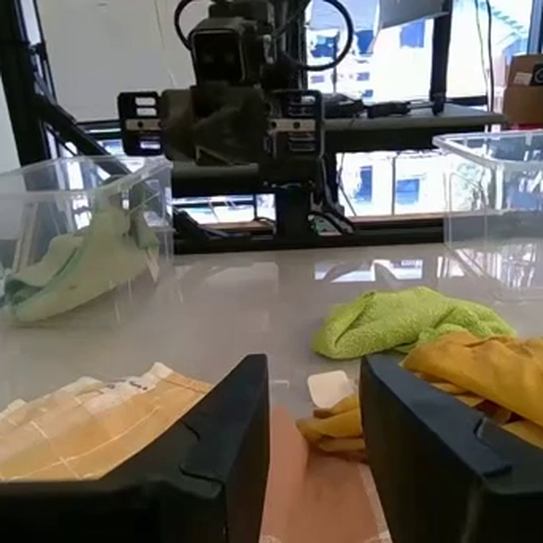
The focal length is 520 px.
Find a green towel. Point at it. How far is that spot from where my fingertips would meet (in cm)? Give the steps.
Where the fingertips would meet: at (321, 376), depth ≈ 10.9 cm
Green towel: at (391, 319), depth ≈ 45.4 cm
Ahead = object depth − fingertip depth = 45.4 − 10.9 = 34.5 cm
Right of the fingertips ≈ 9.5 cm
Down from the fingertips ≈ 0.9 cm
Total distance = √(ahead² + right² + down²) = √(34.5² + 9.5² + 0.9²) = 35.8 cm
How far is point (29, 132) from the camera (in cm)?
68.1
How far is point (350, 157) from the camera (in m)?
1.155
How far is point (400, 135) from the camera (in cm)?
108.2
